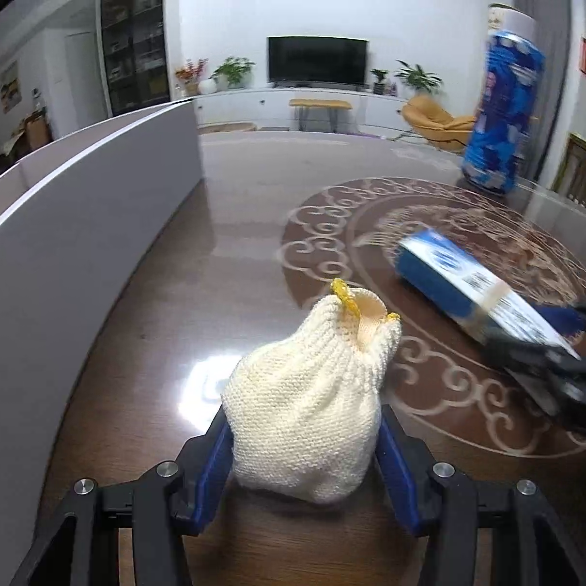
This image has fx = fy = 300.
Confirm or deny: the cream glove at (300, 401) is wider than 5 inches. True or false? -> false
